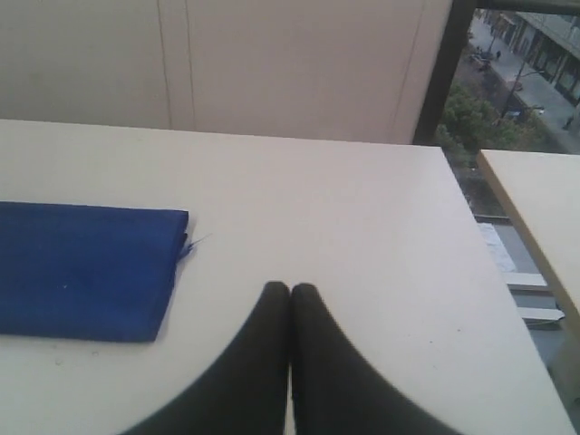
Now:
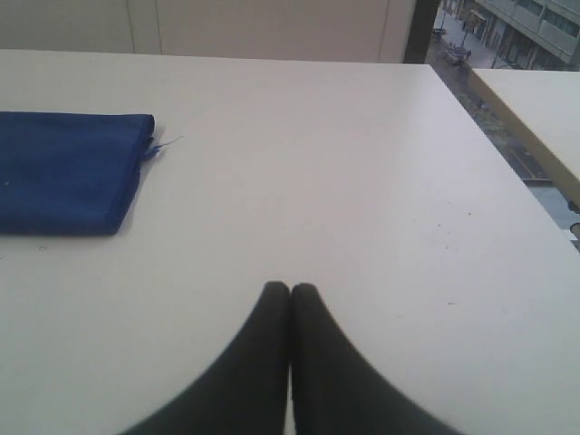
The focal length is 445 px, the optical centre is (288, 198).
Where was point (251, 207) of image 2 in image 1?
hidden
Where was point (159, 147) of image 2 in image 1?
[192, 245]
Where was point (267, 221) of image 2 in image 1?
hidden
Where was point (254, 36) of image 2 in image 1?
[278, 100]
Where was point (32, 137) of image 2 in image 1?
[84, 233]
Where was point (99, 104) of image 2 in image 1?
[139, 189]
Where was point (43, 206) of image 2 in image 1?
[97, 313]
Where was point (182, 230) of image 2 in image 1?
[210, 338]
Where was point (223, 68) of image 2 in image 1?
[249, 146]
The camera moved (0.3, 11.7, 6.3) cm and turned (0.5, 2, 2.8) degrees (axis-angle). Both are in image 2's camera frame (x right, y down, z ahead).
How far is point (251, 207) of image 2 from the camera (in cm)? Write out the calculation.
Match in image 1: hidden, so can't triangulate
Depth ≈ 39.8 cm
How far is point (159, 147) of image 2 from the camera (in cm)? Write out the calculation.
Match in image 1: (192, 245)
Lens distortion: small
Corrected for the turn = (192, 245) rotated by (-0.5, -2, -2.8) degrees = (178, 254)
Disparity in y = 254 - 147 = 107 px
Pixels from centre = 254 - 198 = 56 px
Depth = (focal length × move down - pixels from centre × move ahead) / disparity = (445 × 11.7 - 56 × 6.3) / 107 = (5206.5 - 352.8) / 107 = 4853.7 / 107 = 45.4 cm
